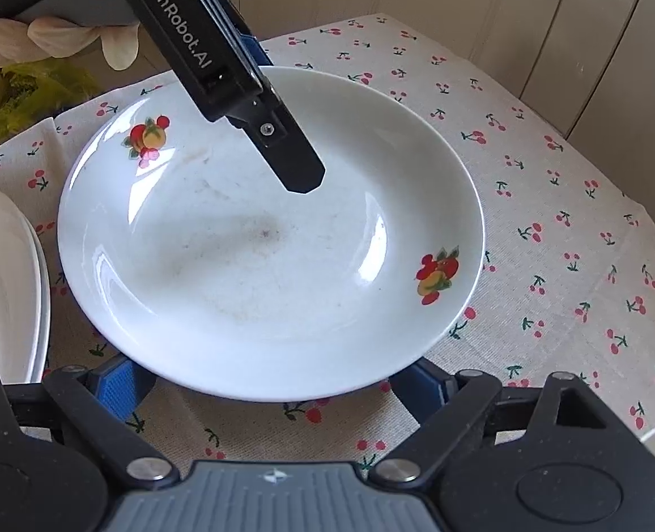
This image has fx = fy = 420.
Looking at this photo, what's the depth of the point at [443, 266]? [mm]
About 154 mm
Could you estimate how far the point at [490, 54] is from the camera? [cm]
About 51.0 cm
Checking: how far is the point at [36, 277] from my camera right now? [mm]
About 126 mm
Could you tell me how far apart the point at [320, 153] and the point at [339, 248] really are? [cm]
About 5.2 cm
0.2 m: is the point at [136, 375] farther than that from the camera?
No
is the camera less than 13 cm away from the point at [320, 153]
No
